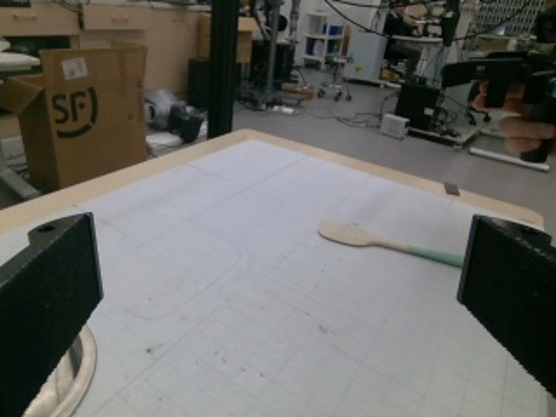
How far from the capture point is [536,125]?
0.401 metres

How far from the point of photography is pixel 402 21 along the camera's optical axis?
3878mm

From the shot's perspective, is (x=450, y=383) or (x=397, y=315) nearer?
(x=450, y=383)

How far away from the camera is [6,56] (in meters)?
1.331

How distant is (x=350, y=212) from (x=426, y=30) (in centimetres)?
385.9

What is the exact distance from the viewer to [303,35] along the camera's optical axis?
4517mm

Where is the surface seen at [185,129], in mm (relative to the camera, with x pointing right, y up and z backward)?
(-643, 543, -2545)

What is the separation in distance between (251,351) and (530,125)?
35.5 centimetres

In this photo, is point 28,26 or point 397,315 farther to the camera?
point 28,26

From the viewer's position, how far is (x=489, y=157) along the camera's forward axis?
3.203m

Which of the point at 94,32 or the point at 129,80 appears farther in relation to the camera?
the point at 94,32

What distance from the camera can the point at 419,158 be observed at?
9.688 ft

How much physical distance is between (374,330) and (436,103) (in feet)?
11.023

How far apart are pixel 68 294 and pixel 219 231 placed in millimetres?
377

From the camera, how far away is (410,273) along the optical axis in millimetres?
430

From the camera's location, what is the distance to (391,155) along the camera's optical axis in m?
2.962

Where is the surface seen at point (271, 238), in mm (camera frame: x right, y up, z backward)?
(-9, -37, -456)

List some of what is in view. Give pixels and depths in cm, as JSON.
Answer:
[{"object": "spatula", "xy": [381, 242], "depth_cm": 47.7}]
